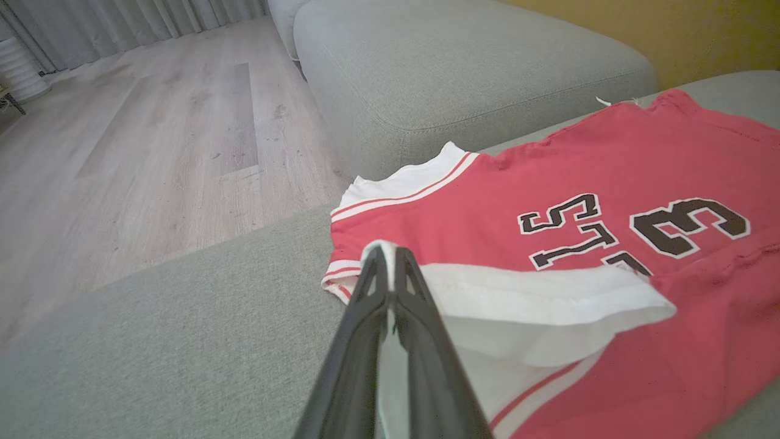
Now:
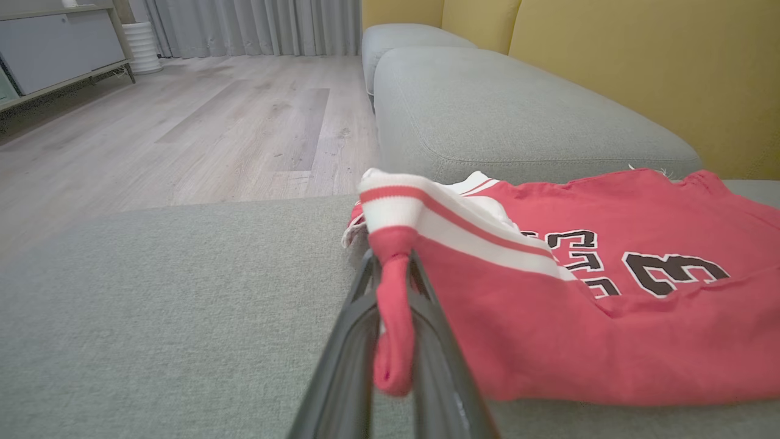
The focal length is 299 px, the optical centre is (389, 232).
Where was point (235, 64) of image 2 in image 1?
[132, 60]
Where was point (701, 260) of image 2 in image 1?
[702, 199]
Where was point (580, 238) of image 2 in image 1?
[581, 205]
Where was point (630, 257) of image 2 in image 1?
[637, 220]
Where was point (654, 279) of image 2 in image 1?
[669, 235]
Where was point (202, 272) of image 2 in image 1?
[195, 370]
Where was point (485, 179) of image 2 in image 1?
[461, 154]
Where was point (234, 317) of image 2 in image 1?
[254, 419]
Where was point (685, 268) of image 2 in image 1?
[691, 215]
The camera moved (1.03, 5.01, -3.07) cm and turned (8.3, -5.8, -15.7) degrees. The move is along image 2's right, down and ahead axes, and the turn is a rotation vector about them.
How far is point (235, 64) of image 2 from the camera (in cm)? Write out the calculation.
Match in image 1: (132, 60)
Lens distortion: too large to triangulate
Depth by eye ~ 264.6 cm
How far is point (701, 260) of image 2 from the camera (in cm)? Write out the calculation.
Match in image 1: (702, 199)
Lens distortion: too large to triangulate
Depth by eye ~ 21.5 cm
